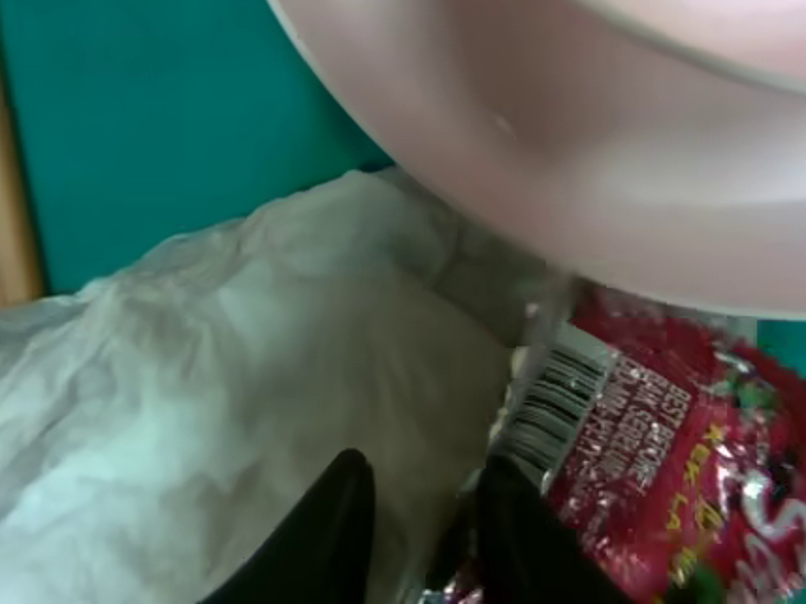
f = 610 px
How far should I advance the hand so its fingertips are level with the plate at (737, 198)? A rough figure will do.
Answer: 1 inch
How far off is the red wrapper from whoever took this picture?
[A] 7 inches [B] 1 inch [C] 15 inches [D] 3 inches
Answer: [D]
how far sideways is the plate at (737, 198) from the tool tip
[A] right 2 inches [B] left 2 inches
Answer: [A]
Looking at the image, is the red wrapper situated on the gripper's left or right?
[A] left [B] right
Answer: [B]
